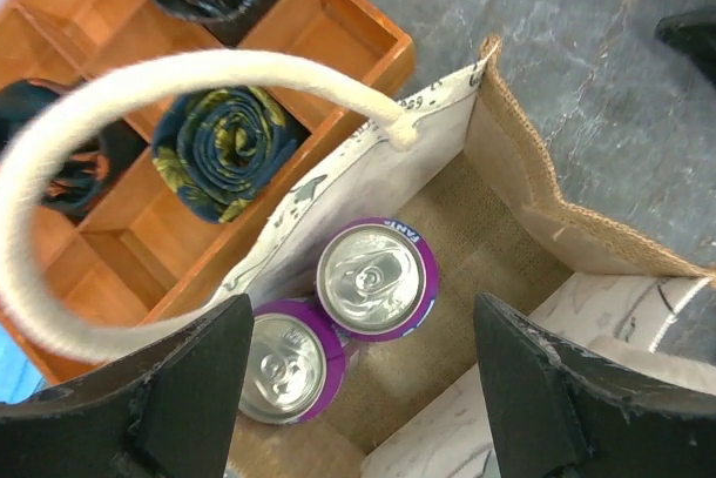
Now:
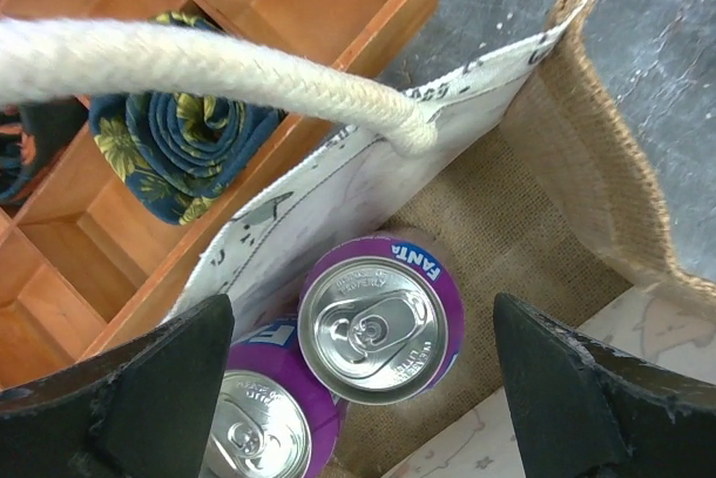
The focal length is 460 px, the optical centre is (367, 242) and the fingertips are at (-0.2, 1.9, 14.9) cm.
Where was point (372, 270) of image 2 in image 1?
[371, 234]
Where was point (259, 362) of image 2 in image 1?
[287, 311]
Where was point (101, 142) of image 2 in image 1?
[158, 163]
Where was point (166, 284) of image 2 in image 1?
[200, 278]
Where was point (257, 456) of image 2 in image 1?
[283, 382]
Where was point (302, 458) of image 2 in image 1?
[316, 386]
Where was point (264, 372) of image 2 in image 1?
[290, 316]
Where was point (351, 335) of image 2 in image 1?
[356, 282]
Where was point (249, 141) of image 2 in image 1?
[274, 162]
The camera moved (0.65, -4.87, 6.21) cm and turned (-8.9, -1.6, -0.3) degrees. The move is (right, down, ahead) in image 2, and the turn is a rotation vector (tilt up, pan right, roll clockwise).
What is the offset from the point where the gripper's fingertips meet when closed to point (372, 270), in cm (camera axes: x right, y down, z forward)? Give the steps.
Match in image 1: (371, 234)
Lens distortion: small
With the camera's turn undone = (371, 234) rotated by (8.9, 1.6, 0.3) degrees = (384, 162)
Shift in y = 162 - 270 = -108 px
Pixels from centre = 162 - 242 = -80 px
Depth = (focal length × move down - pixels from centre × move ahead) / shift = (460 × (-4.87) - (-80) × 6.21) / (-108) = (-2240.2 - (-496.8)) / (-108) = -1743.4 / (-108) = 16.1 cm
Right of the camera = (x - centre x) × depth / focal length = (372 - 367) × 16.1 / 460 = 0.2 cm
Down from the camera = (y - centre y) × depth / focal length = (270 - 242) × 16.1 / 460 = 1.0 cm
Offset = (right, down, depth) - fingertips = (0.2, 1.0, 16.1) - (-0.2, 1.9, 14.9) = (0.4, -0.9, 1.2) cm
If I closed now, would that point be between the fingertips? maybe
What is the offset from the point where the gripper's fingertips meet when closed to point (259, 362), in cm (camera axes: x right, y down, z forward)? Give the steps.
Match in image 1: (287, 311)
Lens distortion: small
With the camera's turn undone = (287, 311) rotated by (8.9, 1.6, 0.3) degrees = (301, 239)
Shift in y = 239 - 362 = -123 px
Pixels from centre = 239 - 242 = -3 px
Depth = (focal length × move down - pixels from centre × move ahead) / shift = (460 × (-4.87) - (-3) × 6.21) / (-123) = (-2240.2 - (-18.63)) / (-123) = -2221.57 / (-123) = 18.1 cm
Right of the camera = (x - centre x) × depth / focal length = (259 - 367) × 18.1 / 460 = -4.2 cm
Down from the camera = (y - centre y) × depth / focal length = (362 - 242) × 18.1 / 460 = 4.7 cm
Offset = (right, down, depth) - fingertips = (-4.2, 4.7, 18.1) - (-0.2, 1.9, 14.9) = (-4.0, 2.8, 3.2) cm
If I closed now, would that point be between the fingertips? no
